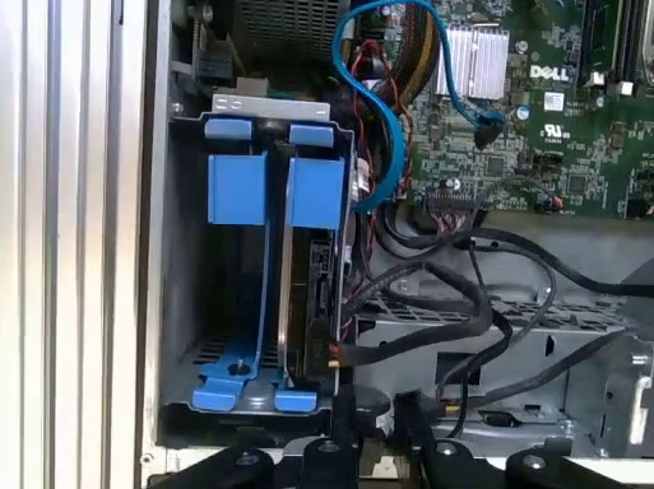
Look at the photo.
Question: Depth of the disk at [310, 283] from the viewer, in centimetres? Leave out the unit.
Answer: 20.1

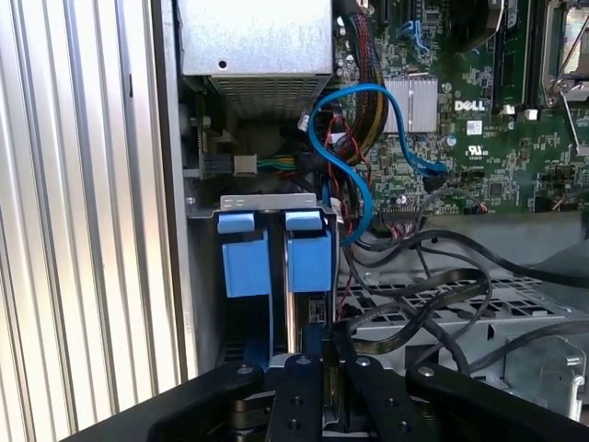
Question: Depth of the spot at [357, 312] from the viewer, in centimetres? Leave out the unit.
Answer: 26.5

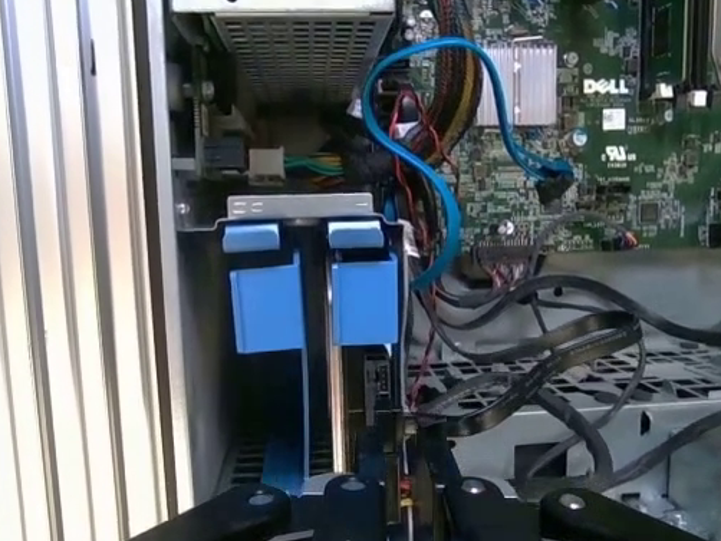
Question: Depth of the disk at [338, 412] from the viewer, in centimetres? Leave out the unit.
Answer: 18.6

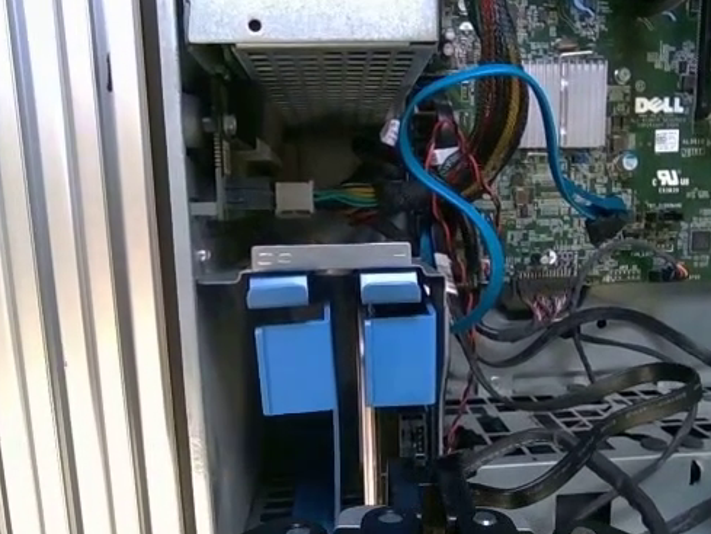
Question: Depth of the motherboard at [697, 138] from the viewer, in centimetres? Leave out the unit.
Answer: 30.0

